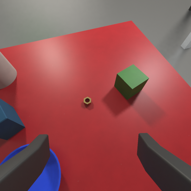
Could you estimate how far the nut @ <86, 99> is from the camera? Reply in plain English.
The camera's distance to the nut @ <86, 99> comes out to 319 mm.
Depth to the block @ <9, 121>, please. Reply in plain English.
In camera coordinates, the block @ <9, 121> has a depth of 238 mm.
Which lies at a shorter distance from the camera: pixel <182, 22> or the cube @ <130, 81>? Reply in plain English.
In this photo, of pixel <182, 22> and the cube @ <130, 81>, the one closer to the camera is the cube @ <130, 81>.
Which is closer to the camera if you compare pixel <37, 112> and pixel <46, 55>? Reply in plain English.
Comparing how far pixel <37, 112> and pixel <46, 55> are from the camera, the nearer is pixel <37, 112>.
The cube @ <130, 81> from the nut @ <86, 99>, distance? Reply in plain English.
distance from the cube @ <130, 81> to the nut @ <86, 99> is roughly 120 mm
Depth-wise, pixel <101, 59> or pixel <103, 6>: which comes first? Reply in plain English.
In the comparison between pixel <101, 59> and pixel <103, 6>, the closer to the camera is pixel <101, 59>.
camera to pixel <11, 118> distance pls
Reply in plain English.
Pixel <11, 118> has a depth from the camera of 247 mm.
